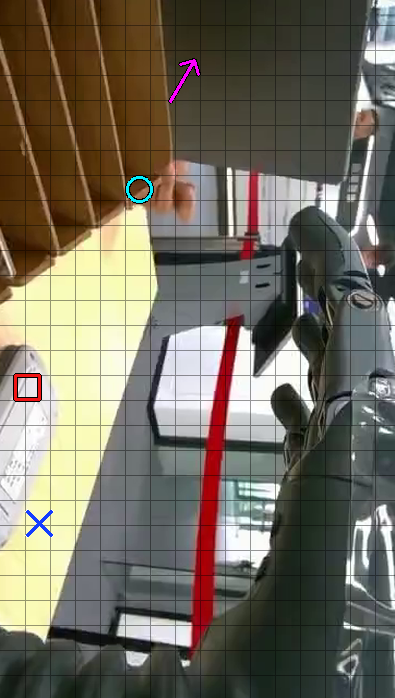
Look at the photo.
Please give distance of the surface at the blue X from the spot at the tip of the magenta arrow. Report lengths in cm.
39.2 centimeters
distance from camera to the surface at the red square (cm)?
35.1 centimeters
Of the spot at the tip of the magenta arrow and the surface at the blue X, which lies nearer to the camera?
the spot at the tip of the magenta arrow
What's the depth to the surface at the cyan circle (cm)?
24.4 centimeters
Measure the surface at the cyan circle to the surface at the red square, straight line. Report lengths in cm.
18.3 centimeters
